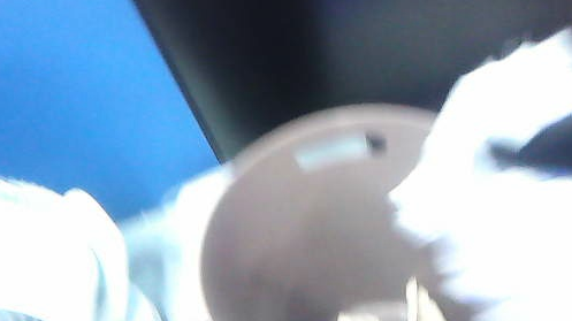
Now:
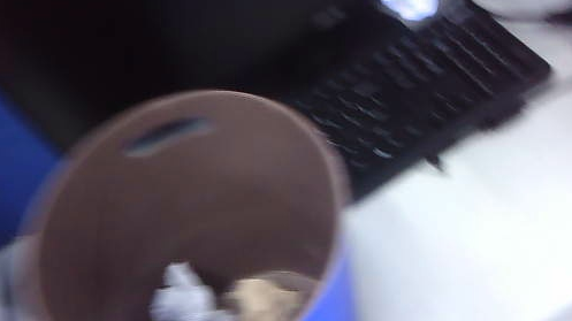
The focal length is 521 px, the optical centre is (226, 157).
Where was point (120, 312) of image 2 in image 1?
[259, 316]
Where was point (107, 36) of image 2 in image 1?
[290, 47]
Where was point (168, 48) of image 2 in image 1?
[343, 67]
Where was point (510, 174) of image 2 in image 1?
out of view
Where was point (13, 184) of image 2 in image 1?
[153, 168]
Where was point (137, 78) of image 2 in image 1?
[305, 91]
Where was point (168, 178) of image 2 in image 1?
[328, 195]
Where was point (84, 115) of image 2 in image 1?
[247, 118]
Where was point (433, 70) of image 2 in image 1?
out of view
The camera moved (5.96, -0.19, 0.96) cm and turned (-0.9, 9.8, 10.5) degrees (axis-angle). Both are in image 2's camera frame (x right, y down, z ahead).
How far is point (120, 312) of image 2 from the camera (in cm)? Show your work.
Same point in image 1: (259, 316)
Lens distortion: small
With the camera's turn undone = (259, 316) rotated by (0.9, -9.8, -10.5) degrees = (198, 307)
Disparity in x = 198 - 120 = 78 px
Pixels from centre = 198 - 226 = -28 px
Depth = (focal length * move right - pixels from centre * move ahead) / disparity = (521 * 5.96 - (-28) * 0.96) / 78 = (3105.16 - (-26.88)) / 78 = 3132.04 / 78 = 40.2 cm
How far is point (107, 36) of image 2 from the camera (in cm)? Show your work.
Same point in image 1: (290, 47)
Lens distortion: small
With the camera's turn undone = (290, 47) rotated by (0.9, -9.8, -10.5) degrees = (179, 37)
Disparity in x = 179 - 107 = 72 px
Pixels from centre = 179 - 226 = -47 px
Depth = (focal length * move right - pixels from centre * move ahead) / disparity = (521 * 5.96 - (-47) * 0.96) / 72 = (3105.16 - (-45.12)) / 72 = 3150.28 / 72 = 43.8 cm
